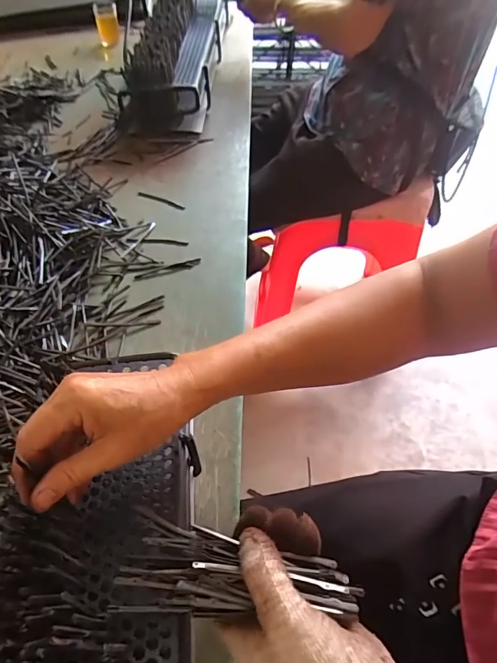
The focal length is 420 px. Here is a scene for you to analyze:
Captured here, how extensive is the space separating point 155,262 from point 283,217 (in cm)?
37.9

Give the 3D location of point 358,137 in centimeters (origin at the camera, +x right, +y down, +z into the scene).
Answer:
(19.5, -35.1, 88.1)

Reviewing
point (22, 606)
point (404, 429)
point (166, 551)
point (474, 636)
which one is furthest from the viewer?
point (404, 429)

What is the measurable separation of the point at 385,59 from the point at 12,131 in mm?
698

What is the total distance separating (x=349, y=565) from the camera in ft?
1.286

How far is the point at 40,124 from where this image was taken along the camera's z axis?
912 millimetres

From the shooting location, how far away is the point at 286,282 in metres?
1.136

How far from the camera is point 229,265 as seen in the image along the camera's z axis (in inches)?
24.44

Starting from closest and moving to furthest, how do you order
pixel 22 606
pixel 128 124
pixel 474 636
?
pixel 22 606 < pixel 474 636 < pixel 128 124

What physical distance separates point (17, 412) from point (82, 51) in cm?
114.7

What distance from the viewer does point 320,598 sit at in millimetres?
249

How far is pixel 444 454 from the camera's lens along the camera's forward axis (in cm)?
111.3

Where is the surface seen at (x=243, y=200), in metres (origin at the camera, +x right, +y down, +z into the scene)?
(-0.015, -0.206, 0.726)

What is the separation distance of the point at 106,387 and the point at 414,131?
843 millimetres

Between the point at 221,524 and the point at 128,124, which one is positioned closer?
the point at 221,524

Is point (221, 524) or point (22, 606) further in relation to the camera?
point (221, 524)

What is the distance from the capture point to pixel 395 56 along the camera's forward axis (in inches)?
31.35

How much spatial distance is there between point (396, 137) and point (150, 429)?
0.806 meters

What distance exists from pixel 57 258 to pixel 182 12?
2.314 feet

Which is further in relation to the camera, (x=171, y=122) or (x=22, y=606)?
(x=171, y=122)

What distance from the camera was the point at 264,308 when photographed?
1.273 m

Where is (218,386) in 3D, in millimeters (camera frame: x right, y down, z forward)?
(-22, 40, 289)

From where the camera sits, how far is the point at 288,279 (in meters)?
1.124
